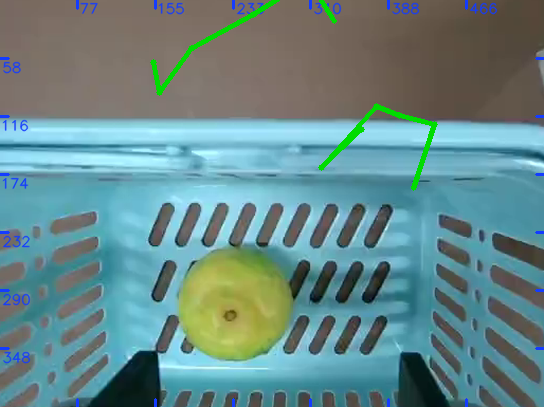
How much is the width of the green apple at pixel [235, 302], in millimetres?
79
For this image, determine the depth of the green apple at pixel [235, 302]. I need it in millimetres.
275
